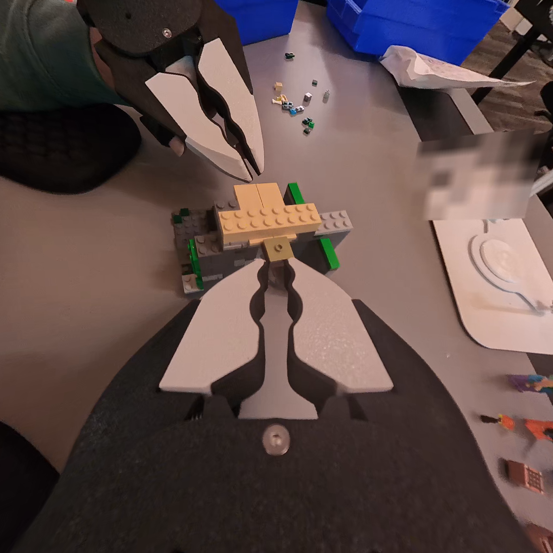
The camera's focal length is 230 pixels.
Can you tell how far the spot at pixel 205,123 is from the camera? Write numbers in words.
Seventeen centimetres.
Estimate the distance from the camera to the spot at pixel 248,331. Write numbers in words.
Eight centimetres.
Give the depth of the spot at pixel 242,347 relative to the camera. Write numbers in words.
Seven centimetres.
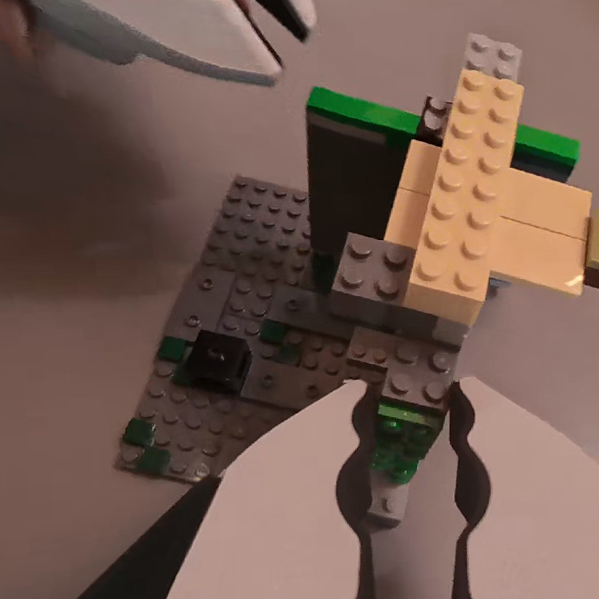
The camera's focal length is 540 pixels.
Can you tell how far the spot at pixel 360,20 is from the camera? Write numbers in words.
Thirty-one centimetres.
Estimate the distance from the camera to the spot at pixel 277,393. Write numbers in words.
Twenty centimetres.
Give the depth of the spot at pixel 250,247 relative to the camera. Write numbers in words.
Twenty-three centimetres.
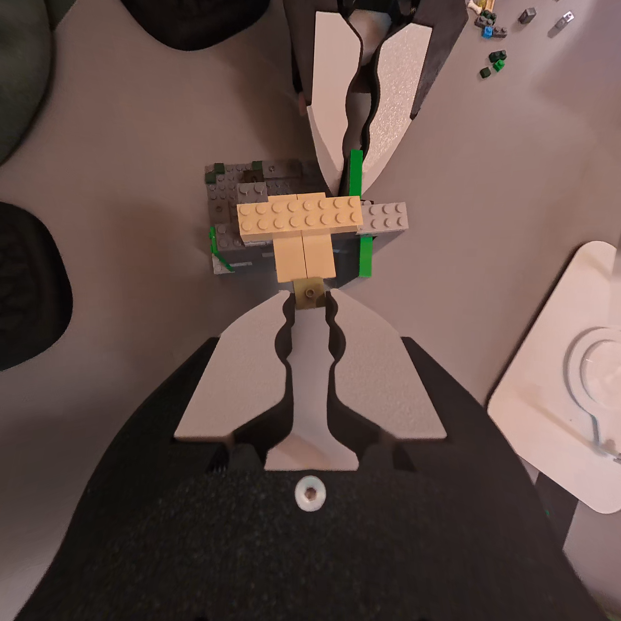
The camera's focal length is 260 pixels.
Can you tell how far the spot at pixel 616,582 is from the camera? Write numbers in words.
Twenty-four centimetres.
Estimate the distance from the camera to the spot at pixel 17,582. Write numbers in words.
Nineteen centimetres.
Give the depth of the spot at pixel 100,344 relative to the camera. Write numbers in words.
Twenty-one centimetres.
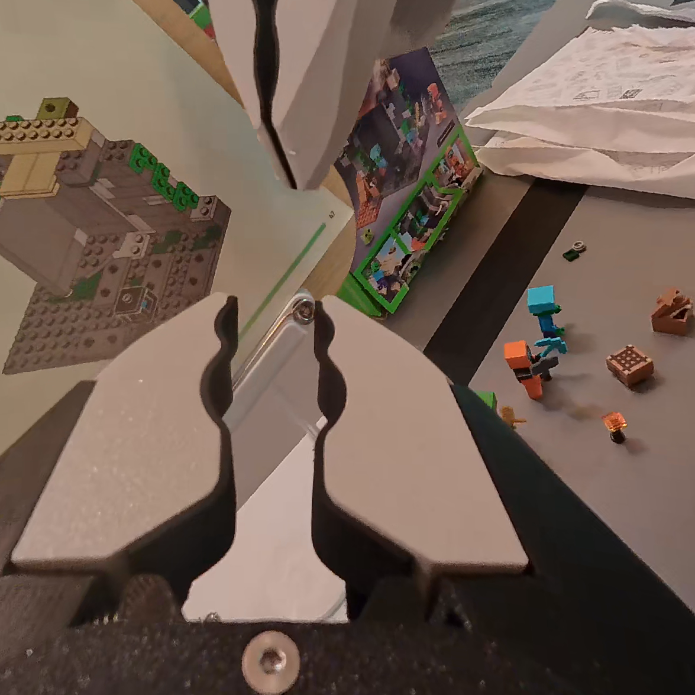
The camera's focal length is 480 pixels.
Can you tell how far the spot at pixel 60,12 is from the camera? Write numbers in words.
Seventeen centimetres.
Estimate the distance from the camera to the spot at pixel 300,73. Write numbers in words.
Twelve centimetres.
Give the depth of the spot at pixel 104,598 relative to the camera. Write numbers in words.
Six centimetres.
